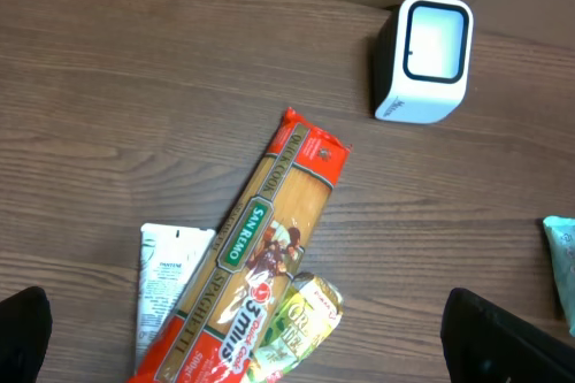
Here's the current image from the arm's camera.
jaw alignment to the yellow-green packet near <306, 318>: 6.0 cm right / 19.4 cm down
